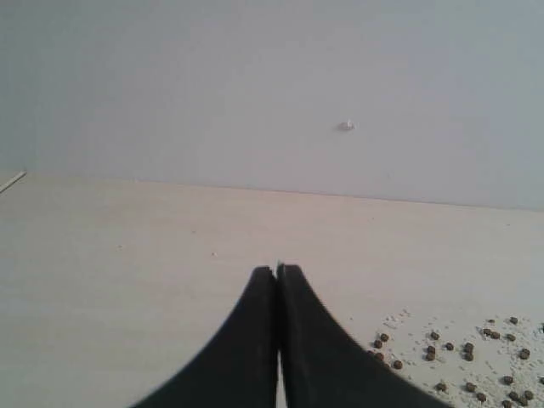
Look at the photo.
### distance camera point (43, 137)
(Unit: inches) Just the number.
26.4

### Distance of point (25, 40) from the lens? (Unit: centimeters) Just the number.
60.0

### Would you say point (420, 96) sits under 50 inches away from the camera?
yes

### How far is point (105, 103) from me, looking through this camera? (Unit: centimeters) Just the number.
64.4

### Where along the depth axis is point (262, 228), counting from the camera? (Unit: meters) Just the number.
0.597

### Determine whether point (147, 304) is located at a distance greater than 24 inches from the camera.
no

